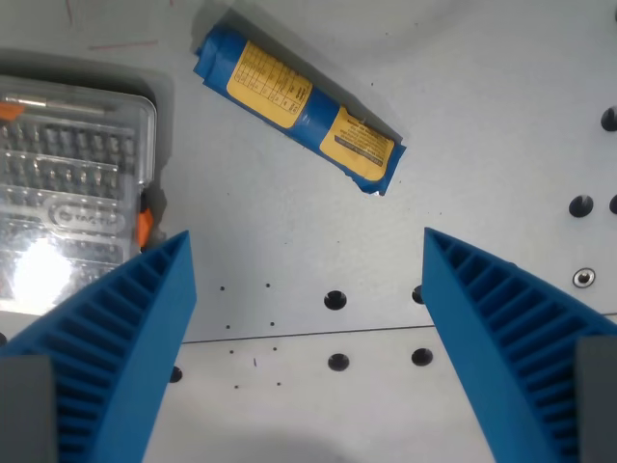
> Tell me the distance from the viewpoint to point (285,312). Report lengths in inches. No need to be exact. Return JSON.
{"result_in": 18}
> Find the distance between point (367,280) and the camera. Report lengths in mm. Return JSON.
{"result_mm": 456}
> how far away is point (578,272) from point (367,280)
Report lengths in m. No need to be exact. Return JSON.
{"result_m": 0.16}
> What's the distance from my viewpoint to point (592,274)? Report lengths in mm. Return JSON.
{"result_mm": 456}
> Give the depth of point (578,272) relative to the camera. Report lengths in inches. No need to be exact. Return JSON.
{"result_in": 18}
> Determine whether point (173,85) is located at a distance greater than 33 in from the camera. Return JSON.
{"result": false}
